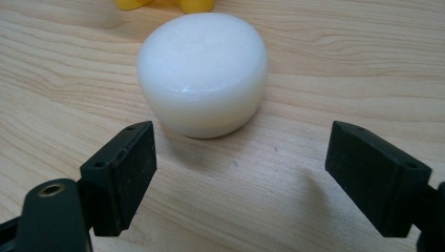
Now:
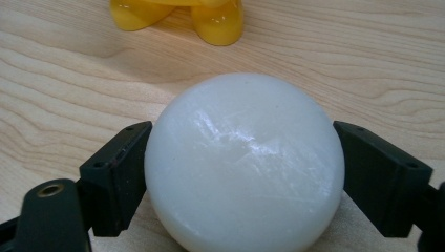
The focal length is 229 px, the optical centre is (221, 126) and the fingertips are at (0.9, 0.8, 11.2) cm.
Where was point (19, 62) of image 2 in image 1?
[43, 35]
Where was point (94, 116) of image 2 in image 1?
[102, 65]
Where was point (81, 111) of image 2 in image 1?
[92, 63]
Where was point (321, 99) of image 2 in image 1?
[272, 44]
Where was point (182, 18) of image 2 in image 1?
out of view
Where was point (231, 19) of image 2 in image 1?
out of view
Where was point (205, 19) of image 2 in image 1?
out of view
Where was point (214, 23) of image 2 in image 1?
out of view
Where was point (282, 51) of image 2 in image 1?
[245, 16]
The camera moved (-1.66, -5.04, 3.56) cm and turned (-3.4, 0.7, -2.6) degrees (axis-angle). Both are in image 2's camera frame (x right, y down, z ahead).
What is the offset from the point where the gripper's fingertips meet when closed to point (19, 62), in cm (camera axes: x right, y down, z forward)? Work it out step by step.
Match in image 1: (43, 35)
Lens distortion: small
Corrected for the turn = (43, 35) rotated by (3.4, -0.7, 2.6) degrees = (38, 9)
Parallax in y = 9 - 62 = -53 px
Pixels from centre = 9 - 126 = -117 px
Depth = (focal length × move down - pixels from centre × move ahead) / parallax = (229 × (-5.04) - (-117) × 3.56) / (-53) = (-1154.16 - (-416.52)) / (-53) = -737.64 / (-53) = 13.9 cm
Right of the camera = (x - centre x) × depth / focal length = (19 - 221) × 13.9 / 229 = -12.3 cm
Down from the camera = (y - centre y) × depth / focal length = (62 - 126) × 13.9 / 229 = -3.9 cm
Offset = (right, down, depth) - fingertips = (-12.3, -3.9, 13.9) - (0.9, 0.8, 11.2) = (-13.2, -4.7, 2.7) cm
Between the fingers? no
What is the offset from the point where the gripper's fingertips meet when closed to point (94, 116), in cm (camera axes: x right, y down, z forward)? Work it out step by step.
Match in image 1: (102, 65)
Lens distortion: small
Corrected for the turn = (102, 65) rotated by (3.4, -0.7, 2.6) degrees = (99, 44)
Parallax in y = 44 - 116 = -72 px
Pixels from centre = 44 - 126 = -82 px
Depth = (focal length × move down - pixels from centre × move ahead) / parallax = (229 × (-5.04) - (-82) × 3.56) / (-72) = (-1154.16 - (-291.92)) / (-72) = -862.24 / (-72) = 12.0 cm
Right of the camera = (x - centre x) × depth / focal length = (94 - 221) × 12.0 / 229 = -6.7 cm
Down from the camera = (y - centre y) × depth / focal length = (116 - 126) × 12.0 / 229 = -0.5 cm
Offset = (right, down, depth) - fingertips = (-6.7, -0.5, 12.0) - (0.9, 0.8, 11.2) = (-7.6, -1.3, 0.8) cm
Between the fingers? no
